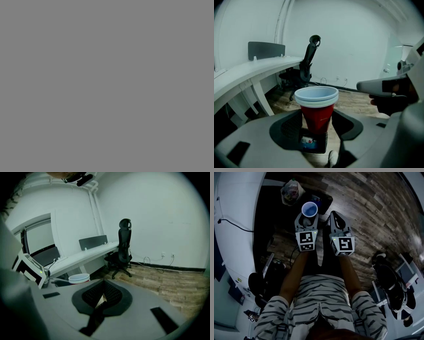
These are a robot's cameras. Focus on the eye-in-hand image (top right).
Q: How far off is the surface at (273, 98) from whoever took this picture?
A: 0.892m
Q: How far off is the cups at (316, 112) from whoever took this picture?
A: 0.066m
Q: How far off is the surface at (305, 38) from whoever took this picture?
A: 1.038m
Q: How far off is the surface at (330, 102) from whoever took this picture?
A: 0.068m
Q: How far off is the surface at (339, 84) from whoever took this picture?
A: 1.599m
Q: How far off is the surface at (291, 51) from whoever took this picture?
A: 1.162m
